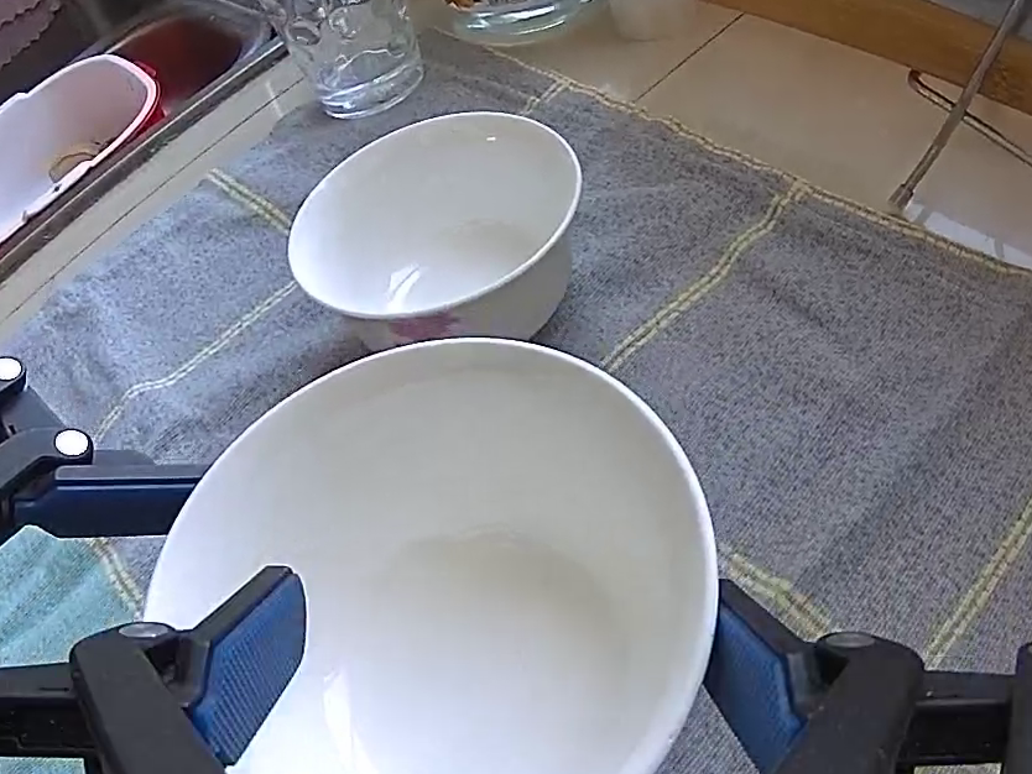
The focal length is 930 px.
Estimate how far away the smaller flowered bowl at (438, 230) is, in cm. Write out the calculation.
Actual size ≈ 10.6 cm
Edge pixels: (289, 240), (574, 221)
Size in pixels = √((574 − 289)² + (240 − 221)²) = 286 px
Depth = focal length × actual size ÷ size in pixels = 930 × 10.6 ÷ 286 = 34.5 cm
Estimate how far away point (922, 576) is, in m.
0.25
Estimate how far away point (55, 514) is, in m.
0.18
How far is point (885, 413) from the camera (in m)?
0.29
